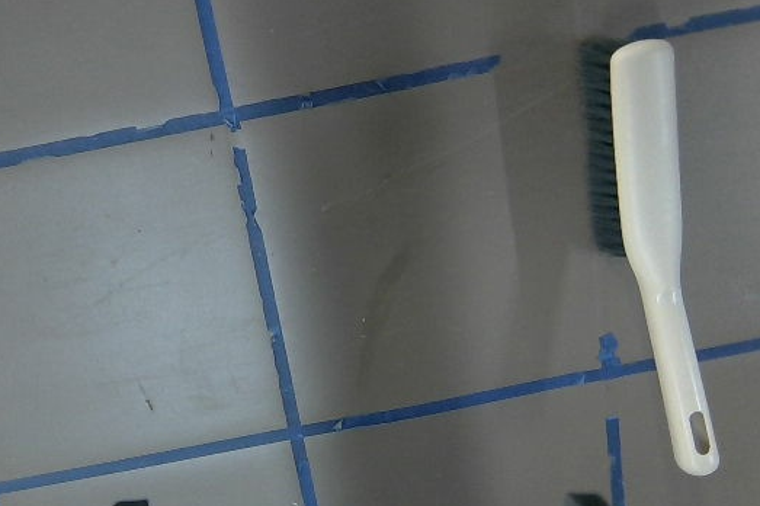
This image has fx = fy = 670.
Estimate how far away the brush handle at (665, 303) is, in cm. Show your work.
Real size ≈ 28.0 cm
Endpoints: (636, 43), (684, 470)
Size in the image = √((684 − 636)² + (470 − 43)²) = 430 px
Distance = focal length × real size ÷ size in the image = 670 × 28.0 ÷ 430 = 43.6 cm
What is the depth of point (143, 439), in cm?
51.3
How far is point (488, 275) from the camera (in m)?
0.488
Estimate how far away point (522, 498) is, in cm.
53.5
